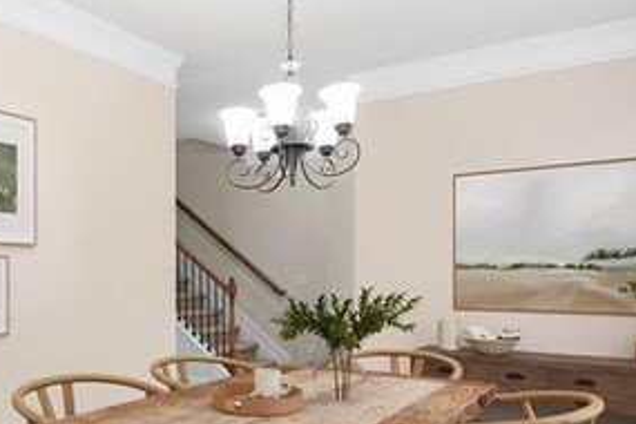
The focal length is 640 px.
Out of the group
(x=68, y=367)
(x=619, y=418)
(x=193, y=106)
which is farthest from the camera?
(x=193, y=106)

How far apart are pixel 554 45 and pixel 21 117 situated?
124 inches

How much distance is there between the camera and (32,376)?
9.82 ft

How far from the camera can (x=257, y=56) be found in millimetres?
4241

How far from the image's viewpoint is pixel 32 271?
119 inches

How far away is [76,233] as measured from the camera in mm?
3340

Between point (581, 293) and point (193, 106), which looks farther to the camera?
point (193, 106)

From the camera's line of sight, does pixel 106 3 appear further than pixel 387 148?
No

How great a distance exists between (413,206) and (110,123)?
216 cm

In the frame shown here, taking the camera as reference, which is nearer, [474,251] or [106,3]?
[106,3]

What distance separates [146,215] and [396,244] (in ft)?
5.85

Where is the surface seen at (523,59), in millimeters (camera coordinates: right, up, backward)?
(1198, 916, -4394)

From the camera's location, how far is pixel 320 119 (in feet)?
8.61

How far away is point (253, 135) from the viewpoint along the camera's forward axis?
2.64 meters

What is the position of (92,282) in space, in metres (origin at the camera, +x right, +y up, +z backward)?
(-1.29, -0.40, -3.43)

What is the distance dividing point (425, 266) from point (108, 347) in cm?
222

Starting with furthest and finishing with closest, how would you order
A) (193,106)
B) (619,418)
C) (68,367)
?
(193,106) → (619,418) → (68,367)

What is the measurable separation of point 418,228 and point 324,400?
247 cm

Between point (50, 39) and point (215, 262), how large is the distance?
4.08 metres

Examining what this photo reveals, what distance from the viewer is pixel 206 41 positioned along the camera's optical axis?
3907mm

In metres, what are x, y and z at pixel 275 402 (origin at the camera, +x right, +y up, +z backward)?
(-0.14, -0.62, -2.02)

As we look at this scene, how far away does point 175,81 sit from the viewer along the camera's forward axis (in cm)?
433

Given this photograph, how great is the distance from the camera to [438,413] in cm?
213
